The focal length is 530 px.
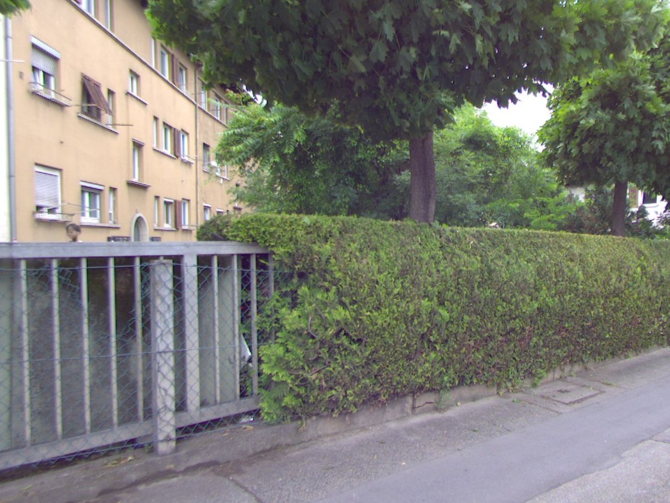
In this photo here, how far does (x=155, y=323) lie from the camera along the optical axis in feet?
10.6

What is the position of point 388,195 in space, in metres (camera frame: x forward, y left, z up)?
(13.23, -1.36, 1.34)

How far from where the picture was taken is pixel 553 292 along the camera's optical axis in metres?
5.43

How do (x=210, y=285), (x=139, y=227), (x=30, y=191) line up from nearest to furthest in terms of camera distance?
(x=210, y=285)
(x=30, y=191)
(x=139, y=227)

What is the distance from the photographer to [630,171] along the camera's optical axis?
269 inches

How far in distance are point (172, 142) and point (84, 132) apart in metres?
7.30

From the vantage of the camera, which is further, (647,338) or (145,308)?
(647,338)

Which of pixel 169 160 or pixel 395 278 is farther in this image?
pixel 169 160

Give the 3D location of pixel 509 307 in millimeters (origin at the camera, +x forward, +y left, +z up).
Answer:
(4987, -1683, -521)

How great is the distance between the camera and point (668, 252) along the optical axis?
24.2 ft

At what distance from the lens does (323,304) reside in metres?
3.77

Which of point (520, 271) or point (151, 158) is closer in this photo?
point (520, 271)

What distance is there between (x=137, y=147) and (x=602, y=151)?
16.9 m

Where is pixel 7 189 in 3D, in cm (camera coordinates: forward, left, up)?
(1261, 718, 131)

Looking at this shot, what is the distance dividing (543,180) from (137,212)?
13637 mm

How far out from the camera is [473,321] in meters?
4.67

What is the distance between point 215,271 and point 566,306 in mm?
3892

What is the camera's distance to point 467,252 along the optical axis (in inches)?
185

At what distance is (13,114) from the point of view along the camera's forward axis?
42.0 feet

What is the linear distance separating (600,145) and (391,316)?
177 inches

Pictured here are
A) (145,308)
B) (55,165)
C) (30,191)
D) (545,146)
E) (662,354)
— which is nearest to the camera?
(145,308)

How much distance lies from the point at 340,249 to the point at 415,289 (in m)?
0.77

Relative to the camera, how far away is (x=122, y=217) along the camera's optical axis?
724 inches
